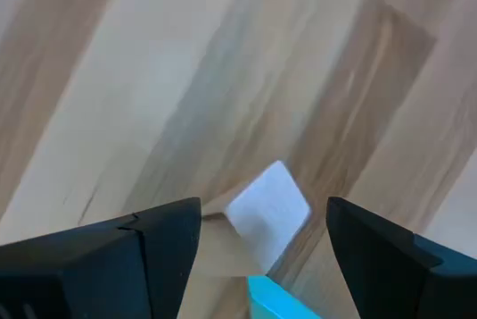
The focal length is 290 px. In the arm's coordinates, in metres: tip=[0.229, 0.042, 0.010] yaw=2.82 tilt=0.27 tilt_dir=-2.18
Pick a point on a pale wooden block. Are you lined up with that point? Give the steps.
Pale wooden block: pixel (267, 210)
Going straight down, the gripper lands at: (263, 210)
Gap right in the image ~ 0.002 m
Gap up in the image ~ 0.000 m
Image right, in the arm's axes = (cos(yaw), sin(yaw)) = (cos(2.82), sin(2.82)) = (-0.949, 0.316)
Image up, in the arm's axes = (-sin(yaw), cos(yaw)) = (-0.316, -0.949)
Move = gap right * image right + gap up * image up = 0.002 * (-0.949, 0.316) + 0.000 * (-0.316, -0.949) = (-0.002, 0.001) m
New position = tip + move = (0.229, 0.042) + (-0.002, 0.001) = (0.227, 0.043) m
Length of the move = sqrt((-0.002)**2 + 0.001**2) = 0.002 m
Lined up (within 0.02 m)? 0.002 < 0.02, so yes
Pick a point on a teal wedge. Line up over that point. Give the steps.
Teal wedge: pixel (281, 299)
Going straight down, the gripper lands at: (263, 210)
Gap right in the image ~ 0.009 m
Gap up in the image ~ -0.041 m
Image right, in the arm's axes = (cos(yaw), sin(yaw)) = (cos(2.82), sin(2.82)) = (-0.949, 0.316)
Image up, in the arm's axes = (-sin(yaw), cos(yaw)) = (-0.316, -0.949)
Move = gap right * image right + gap up * image up = 0.009 * (-0.949, 0.316) + (-0.041) * (-0.316, -0.949) = (0.004, 0.042) m
New position = tip + move = (0.229, 0.042) + (0.004, 0.042) = (0.233, 0.084) m
Length of the move = sqrt(0.004**2 + 0.042**2) = 0.042 m
Lined up already (within 0.02 m)? 0.042 >= 0.02, so no
